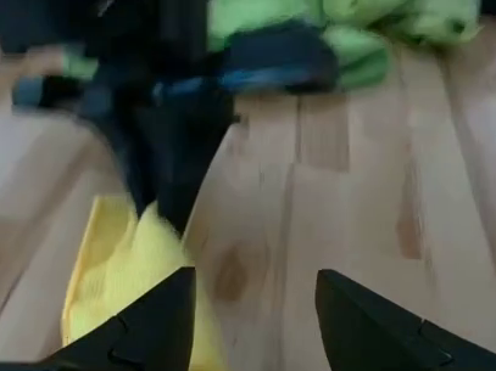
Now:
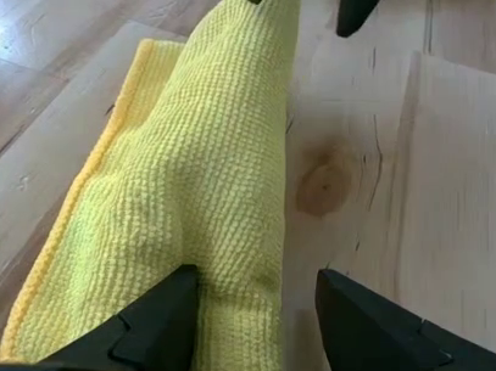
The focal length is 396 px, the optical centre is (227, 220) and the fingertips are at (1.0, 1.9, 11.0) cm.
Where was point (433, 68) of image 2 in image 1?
[302, 174]
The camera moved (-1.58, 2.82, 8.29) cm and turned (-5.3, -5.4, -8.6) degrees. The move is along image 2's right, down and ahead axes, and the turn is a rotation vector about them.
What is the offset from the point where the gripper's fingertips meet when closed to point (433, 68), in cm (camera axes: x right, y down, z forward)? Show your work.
Match in image 1: (302, 174)
Lens distortion: small
Without the rotation = (302, 174) rotated by (5.3, 5.4, 8.6) degrees = (352, 150)
Shift in y = 150 - 68 = 82 px
Pixels from centre = 150 - 220 = -70 px
Depth = (focal length * move down - pixels from centre * move ahead) / shift = (396 * 2.82 - (-70) * 8.29) / 82 = (1116.72 - (-580.3)) / 82 = 1697.02 / 82 = 20.7 cm
Right of the camera = (x - centre x) * depth / focal length = (433 - 227) * 20.7 / 396 = 10.8 cm
Down from the camera = (y - centre y) * depth / focal length = (68 - 220) * 20.7 / 396 = -7.9 cm
Offset = (right, down, depth) - fingertips = (10.8, -7.9, 20.7) - (1.0, 1.9, 11.0) = (9.8, -9.8, 9.7) cm
Would closing now pinch that exact spot? no
